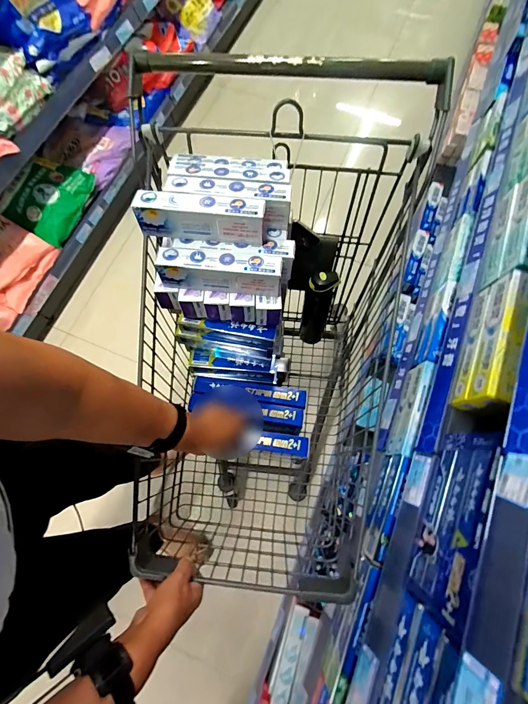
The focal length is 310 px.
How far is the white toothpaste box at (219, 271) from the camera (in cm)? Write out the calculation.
Opposite edges: (154, 266), (281, 276)
Physical span ≈ 21.3 cm
Apparent span = √((281 − 154)² + (276 − 266)²) = 127 px
Distance = focal length × physical span / apparent span = 310 × 21.3 / 127 = 52.0 cm
